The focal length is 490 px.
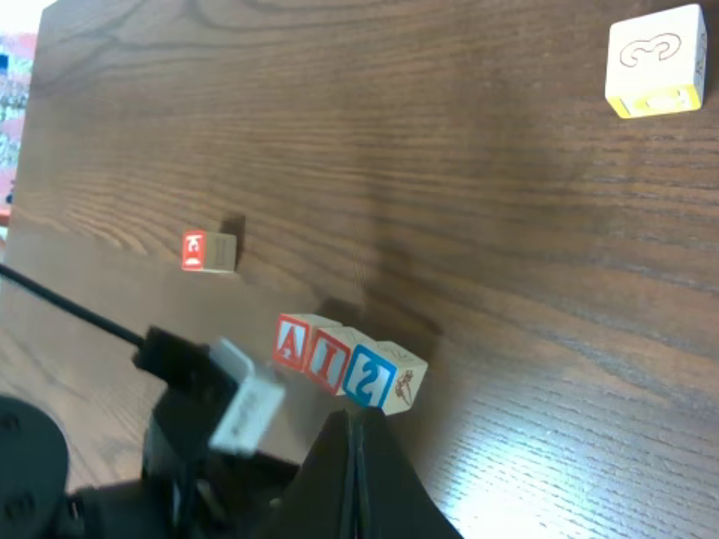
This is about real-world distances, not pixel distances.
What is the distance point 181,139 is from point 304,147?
175 millimetres

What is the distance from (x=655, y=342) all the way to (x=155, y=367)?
221 millimetres

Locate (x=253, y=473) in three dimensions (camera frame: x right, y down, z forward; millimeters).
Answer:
(-54, 105, 248)

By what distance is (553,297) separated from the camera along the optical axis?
0.230 m

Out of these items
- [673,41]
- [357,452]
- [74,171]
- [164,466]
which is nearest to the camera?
[357,452]

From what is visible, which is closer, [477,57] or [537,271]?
[537,271]

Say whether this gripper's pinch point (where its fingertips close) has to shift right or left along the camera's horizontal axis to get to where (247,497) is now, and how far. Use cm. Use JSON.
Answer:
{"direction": "left", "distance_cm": 5.0}

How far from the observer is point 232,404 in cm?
21.3

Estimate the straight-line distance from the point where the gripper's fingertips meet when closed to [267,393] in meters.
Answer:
0.131

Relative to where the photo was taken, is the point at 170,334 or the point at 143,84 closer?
the point at 170,334

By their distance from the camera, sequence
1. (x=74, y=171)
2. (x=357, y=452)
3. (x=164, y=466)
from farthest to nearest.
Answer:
1. (x=74, y=171)
2. (x=164, y=466)
3. (x=357, y=452)

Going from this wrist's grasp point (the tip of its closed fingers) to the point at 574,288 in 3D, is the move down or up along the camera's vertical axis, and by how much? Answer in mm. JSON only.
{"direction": "up", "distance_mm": 26}

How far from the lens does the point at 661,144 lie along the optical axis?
207 mm

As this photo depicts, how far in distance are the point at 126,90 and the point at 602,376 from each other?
0.560m

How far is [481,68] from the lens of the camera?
26.3 cm

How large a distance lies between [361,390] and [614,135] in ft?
0.567

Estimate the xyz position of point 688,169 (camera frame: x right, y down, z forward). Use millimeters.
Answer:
(134, -41, 200)

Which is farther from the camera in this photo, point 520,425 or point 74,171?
point 74,171

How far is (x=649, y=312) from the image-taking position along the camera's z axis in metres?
0.204

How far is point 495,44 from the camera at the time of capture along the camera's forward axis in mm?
259

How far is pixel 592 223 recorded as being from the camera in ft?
0.727

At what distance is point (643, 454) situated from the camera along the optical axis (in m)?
0.202

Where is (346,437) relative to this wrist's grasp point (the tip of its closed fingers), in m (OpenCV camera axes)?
(0.000, -0.007, -0.016)

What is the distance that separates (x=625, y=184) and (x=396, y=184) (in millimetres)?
124

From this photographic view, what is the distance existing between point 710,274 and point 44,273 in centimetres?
75.5

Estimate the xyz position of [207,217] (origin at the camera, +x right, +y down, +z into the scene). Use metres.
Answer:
(-0.133, -0.045, 0.420)

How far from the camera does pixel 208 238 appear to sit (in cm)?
36.9
